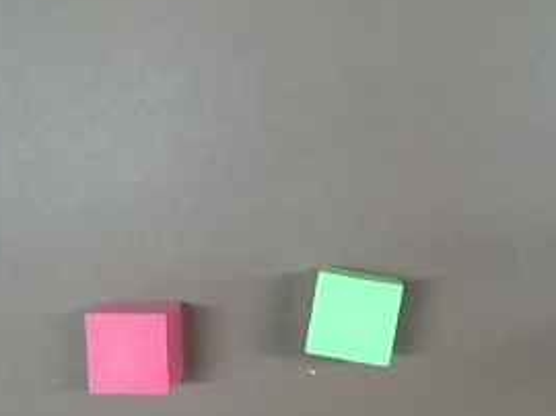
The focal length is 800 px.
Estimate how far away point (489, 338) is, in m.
0.622
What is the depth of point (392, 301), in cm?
56.0
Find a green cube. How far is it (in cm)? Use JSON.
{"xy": [355, 305], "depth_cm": 56.2}
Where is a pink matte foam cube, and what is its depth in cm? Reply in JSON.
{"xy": [136, 336], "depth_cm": 57.1}
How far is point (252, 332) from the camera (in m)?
0.629
